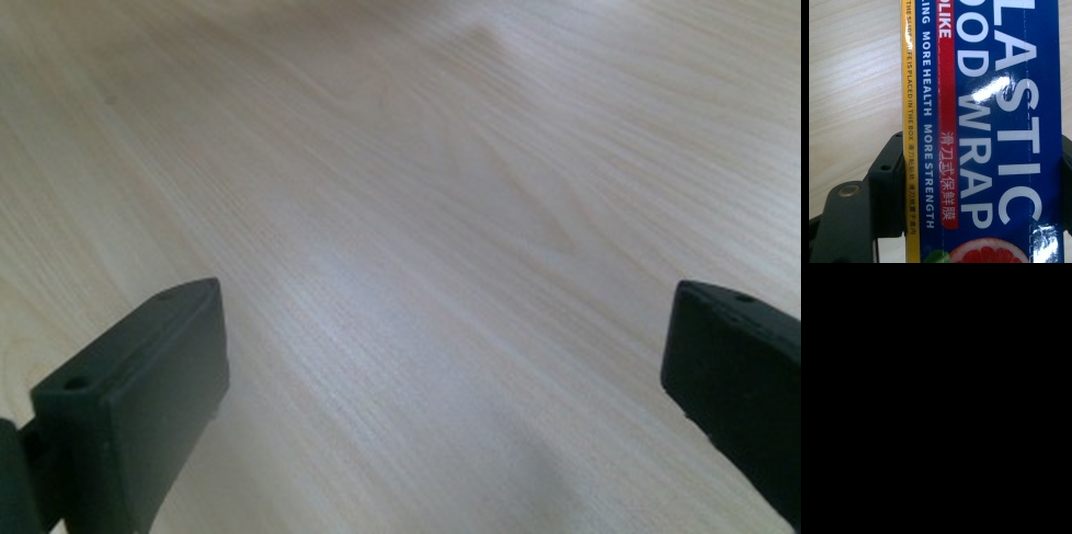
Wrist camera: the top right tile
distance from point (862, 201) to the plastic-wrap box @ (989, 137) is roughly 0.04 metres
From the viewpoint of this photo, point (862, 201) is 0.06 metres away.
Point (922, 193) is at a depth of 0.08 metres.
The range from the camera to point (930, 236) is 0.08 metres.
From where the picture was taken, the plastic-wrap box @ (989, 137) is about 0.08 metres away.
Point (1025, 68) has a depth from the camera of 0.08 metres.
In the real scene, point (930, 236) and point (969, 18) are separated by 0.07 metres, point to point.
